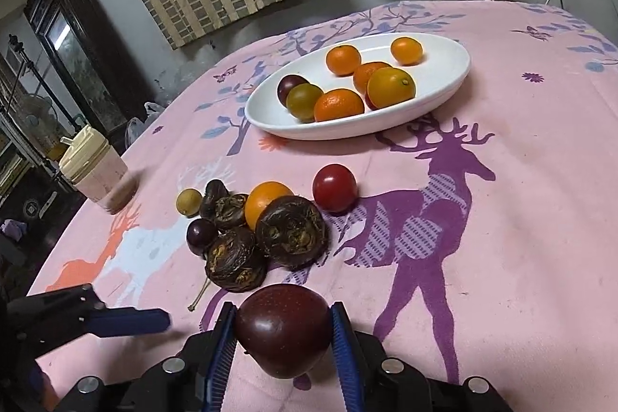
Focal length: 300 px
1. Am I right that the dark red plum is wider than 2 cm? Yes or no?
Yes
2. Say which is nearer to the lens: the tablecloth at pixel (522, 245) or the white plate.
tablecloth
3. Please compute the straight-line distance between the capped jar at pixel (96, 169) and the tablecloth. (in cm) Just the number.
44.6
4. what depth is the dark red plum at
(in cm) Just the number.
10.1
